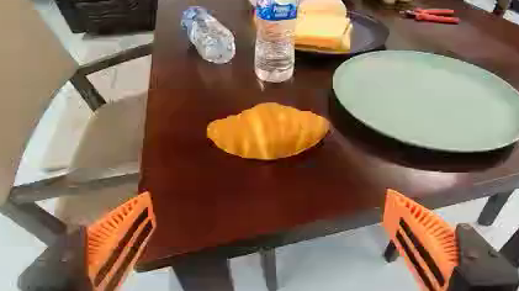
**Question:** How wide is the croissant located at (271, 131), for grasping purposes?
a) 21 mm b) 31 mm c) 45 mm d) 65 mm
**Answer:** d

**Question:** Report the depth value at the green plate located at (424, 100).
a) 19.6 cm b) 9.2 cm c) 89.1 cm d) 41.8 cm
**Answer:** d

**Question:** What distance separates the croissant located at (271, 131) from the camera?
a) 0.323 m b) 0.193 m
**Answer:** a

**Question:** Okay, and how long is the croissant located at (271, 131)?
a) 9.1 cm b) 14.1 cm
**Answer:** b

